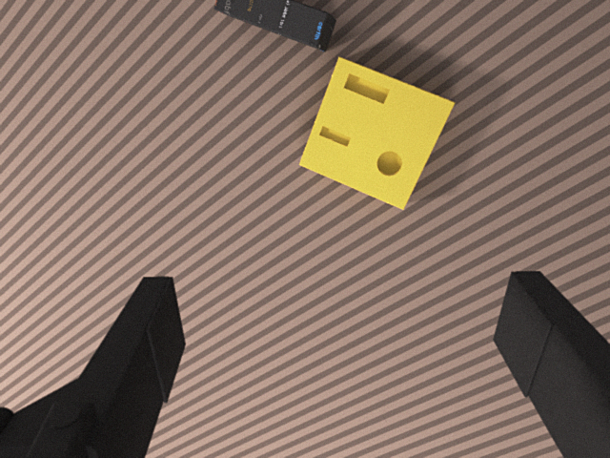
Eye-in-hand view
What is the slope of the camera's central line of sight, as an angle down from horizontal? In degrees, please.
68
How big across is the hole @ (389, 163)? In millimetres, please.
16
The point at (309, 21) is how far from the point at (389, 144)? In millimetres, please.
89
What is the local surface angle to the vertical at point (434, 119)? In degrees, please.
90
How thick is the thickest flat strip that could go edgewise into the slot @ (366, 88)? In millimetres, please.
9
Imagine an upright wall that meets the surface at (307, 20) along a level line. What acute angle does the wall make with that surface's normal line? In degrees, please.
0
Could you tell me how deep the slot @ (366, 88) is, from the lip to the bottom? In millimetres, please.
5
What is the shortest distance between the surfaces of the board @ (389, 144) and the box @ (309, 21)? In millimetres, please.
13
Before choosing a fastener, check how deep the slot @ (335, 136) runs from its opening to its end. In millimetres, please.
4
